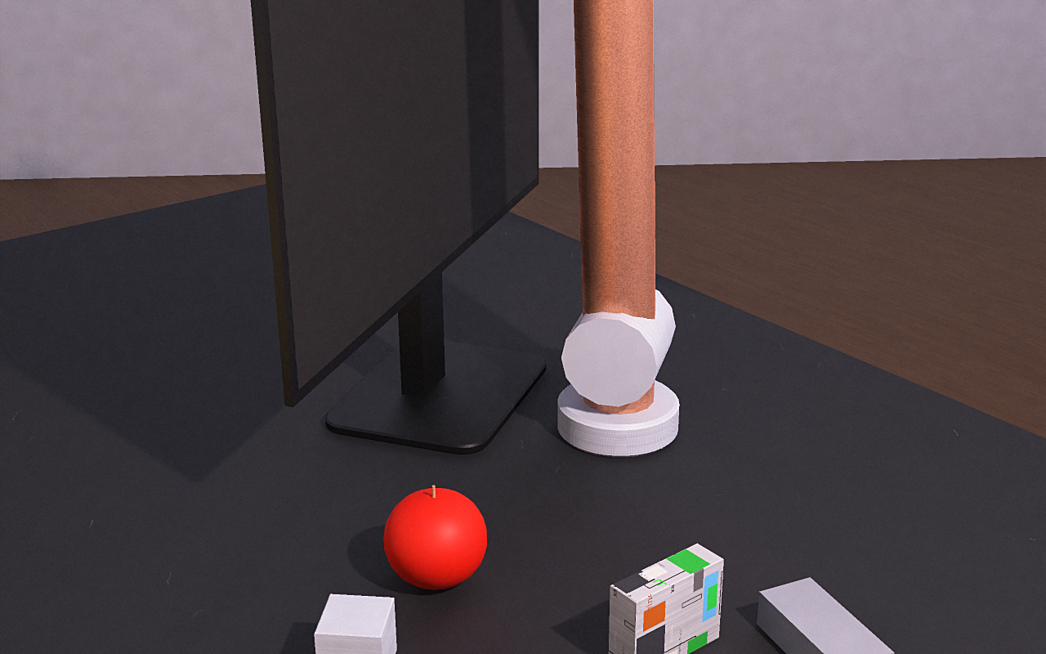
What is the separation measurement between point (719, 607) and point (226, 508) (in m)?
0.45

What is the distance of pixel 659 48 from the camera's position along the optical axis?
13.396 feet

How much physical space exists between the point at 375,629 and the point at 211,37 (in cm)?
330.2

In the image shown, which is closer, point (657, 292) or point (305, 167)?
point (305, 167)

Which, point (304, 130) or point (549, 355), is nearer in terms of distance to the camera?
point (304, 130)

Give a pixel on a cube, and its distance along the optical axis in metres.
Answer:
(356, 625), 0.976 metres

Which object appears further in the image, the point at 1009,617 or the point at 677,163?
the point at 677,163

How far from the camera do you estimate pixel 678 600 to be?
991mm

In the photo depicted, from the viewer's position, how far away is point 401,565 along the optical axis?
1.07 metres

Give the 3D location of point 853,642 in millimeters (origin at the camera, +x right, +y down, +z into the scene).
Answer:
(236, 225, 985)

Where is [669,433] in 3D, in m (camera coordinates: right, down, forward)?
(0.139, 0.101, 1.305)

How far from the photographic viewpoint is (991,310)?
318.6cm

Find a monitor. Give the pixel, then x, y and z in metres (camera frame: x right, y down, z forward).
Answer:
(395, 199), at (-0.114, -0.114, 1.230)

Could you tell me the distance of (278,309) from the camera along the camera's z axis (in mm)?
1065

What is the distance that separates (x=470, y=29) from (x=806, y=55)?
295.6 centimetres

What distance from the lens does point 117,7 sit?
12.961 feet

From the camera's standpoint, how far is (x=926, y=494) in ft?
4.03

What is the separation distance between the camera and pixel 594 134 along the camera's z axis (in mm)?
1197

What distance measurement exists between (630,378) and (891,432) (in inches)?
10.76
